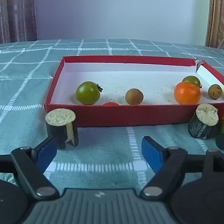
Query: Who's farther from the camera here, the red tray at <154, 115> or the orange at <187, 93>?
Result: the orange
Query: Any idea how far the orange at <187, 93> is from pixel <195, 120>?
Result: 67 mm
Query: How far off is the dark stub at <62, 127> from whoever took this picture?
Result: 178 mm
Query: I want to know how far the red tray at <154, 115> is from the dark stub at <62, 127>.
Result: 112 mm
